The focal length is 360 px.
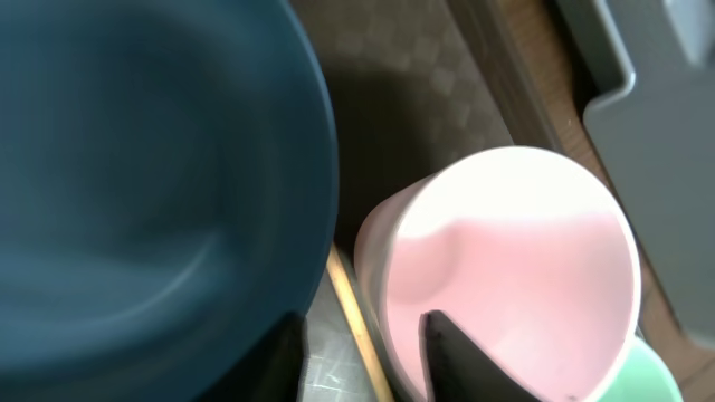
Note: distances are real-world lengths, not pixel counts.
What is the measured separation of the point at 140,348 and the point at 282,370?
0.103m

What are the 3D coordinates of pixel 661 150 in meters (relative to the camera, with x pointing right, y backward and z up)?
(0.146, -0.174, 0.025)

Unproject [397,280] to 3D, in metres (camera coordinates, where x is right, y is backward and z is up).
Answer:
(0.015, -0.151, -0.033)

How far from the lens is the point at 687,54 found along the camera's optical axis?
0.487 feet

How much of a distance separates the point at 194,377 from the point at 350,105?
12.7cm

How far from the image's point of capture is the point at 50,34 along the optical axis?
137mm

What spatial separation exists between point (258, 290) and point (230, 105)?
75 millimetres

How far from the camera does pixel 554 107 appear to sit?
0.196 meters

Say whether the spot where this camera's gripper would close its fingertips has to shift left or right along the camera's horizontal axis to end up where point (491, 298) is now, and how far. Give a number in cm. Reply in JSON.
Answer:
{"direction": "right", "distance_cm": 5.1}

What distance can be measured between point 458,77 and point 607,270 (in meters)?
0.117

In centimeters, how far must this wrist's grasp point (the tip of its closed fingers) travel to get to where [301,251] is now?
3.9

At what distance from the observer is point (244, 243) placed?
0.484 feet

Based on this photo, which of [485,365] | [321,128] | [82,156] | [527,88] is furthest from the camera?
[527,88]

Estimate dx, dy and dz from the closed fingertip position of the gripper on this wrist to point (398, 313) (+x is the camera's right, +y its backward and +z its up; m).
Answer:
(0.017, -0.054, -0.012)

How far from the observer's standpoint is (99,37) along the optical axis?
0.460ft

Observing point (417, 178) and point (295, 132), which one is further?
point (417, 178)

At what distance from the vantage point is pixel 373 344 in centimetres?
16.9

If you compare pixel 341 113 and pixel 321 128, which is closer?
pixel 321 128

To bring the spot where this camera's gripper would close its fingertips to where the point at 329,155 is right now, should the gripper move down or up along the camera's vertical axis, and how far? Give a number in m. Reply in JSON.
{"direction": "up", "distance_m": 0.049}

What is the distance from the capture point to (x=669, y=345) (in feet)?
0.700

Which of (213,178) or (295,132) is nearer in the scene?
(295,132)

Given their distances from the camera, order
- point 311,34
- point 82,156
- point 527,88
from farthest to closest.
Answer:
point 527,88
point 311,34
point 82,156

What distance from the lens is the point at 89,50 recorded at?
14.0cm

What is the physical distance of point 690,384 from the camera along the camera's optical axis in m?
0.216

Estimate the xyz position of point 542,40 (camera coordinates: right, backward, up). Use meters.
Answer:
(0.098, -0.194, 0.087)

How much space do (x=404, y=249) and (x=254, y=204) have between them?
64 millimetres

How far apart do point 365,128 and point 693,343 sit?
236 millimetres
